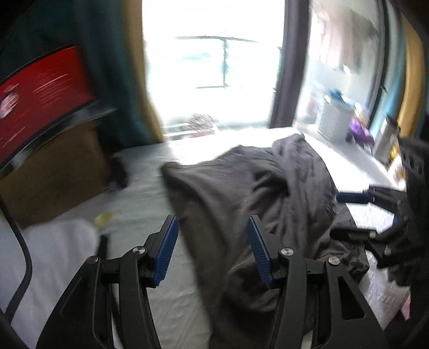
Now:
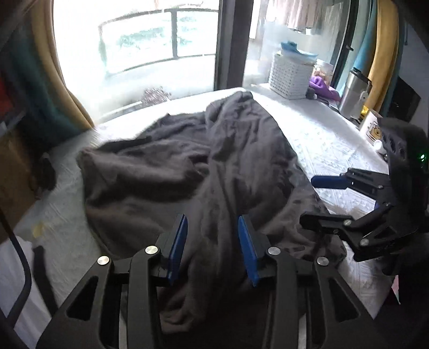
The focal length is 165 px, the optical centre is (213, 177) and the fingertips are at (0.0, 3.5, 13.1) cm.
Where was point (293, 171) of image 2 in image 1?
[335, 203]
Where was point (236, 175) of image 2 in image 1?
[301, 200]
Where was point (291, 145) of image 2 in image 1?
[334, 182]
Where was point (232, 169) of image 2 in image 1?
[298, 195]
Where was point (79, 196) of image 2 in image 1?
[158, 200]
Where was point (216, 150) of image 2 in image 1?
[287, 179]
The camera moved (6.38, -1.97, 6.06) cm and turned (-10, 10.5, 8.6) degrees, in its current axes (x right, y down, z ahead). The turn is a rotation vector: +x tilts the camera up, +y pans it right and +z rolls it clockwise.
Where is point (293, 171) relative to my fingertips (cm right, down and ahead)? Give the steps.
In image 1: (335, 203)
Lens distortion: too large to triangulate
Depth ~ 19.4 cm
Right of the camera ~ 10.2 cm
Down from the camera ~ -0.8 cm
From the fingertips = (right, down, depth) - fingertips = (10.2, -0.8, 19.4) - (0.0, 3.5, 13.1) = (10.2, -4.3, 6.3) cm
If I closed now, would that point be between the fingertips? no
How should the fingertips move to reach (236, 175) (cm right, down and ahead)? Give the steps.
In image 1: (301, 200)
Lens distortion: too large to triangulate
Depth ~ 17.8 cm
Right of the camera = (x - centre x) * depth / focal length = (236 - 213) * 17.8 / 165 = 2.5 cm
Down from the camera = (y - centre y) * depth / focal length = (175 - 177) * 17.8 / 165 = -0.2 cm
From the fingertips = (right, down, depth) - fingertips = (2.5, -0.2, 17.8) - (0.0, 3.5, 13.1) = (2.5, -3.7, 4.7) cm
If I closed now, would that point be between the fingertips? no
